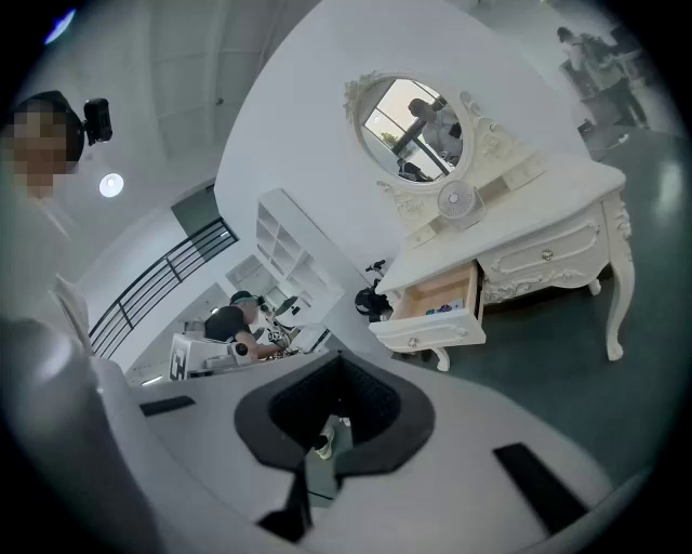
I'm trying to tell which is farther from the camera, pixel column 409, row 344 or the drawer at column 433, row 315.
=> Pixel column 409, row 344 is more distant.
I'm trying to tell which is farther from the camera, pixel column 386, row 276 or pixel column 348, row 286.
=> Pixel column 348, row 286 is more distant.
I'm trying to tell which is farther from the camera, pixel column 466, row 246 or pixel column 278, row 233.
=> Pixel column 278, row 233 is more distant.
Depth reading at pixel column 415, row 313?
=> About 638 millimetres from the camera.
Please tell me the depth of pixel column 480, row 171 as seen from the camera.
=> About 499 millimetres.
Distance of the drawer at column 433, row 315 relative to pixel column 386, row 276?
=> That's roughly 471 millimetres.
